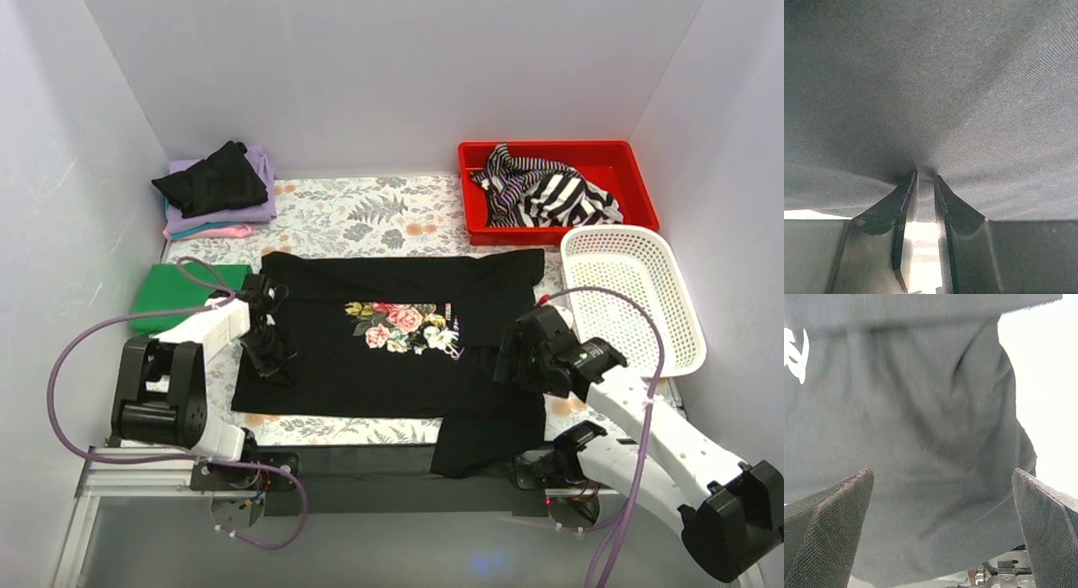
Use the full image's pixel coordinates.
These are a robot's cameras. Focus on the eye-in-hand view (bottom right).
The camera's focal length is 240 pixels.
**Question:** Please report the distance between the lens and the black cloth near 932,465. Tell me briefly.
**Answer:** Roughly 20.2 centimeters.

**Question:** between point 923,492 and point 890,565 which is further from camera
Tell me briefly.
**Answer:** point 890,565

**Question:** From where this photo was taken, how far away is point 935,539? Tell me briefly.
**Answer:** It's about 23.6 centimeters away.

**Question:** Give me the depth of point 996,319. Tell me briefly.
**Answer:** The camera is 14.3 centimeters from point 996,319.

**Question:** Would you say point 1070,337 sits under 6 centimeters away from the camera? True or false?
**Answer:** false

**Question:** what depth is point 873,572 at
Tell me briefly.
**Answer:** About 28.4 centimeters.

**Question:** Could you tell me how far apart point 1009,357 and the black cloth near 932,465 really are? Tell me briefly.
**Answer:** roughly 10.2 centimeters

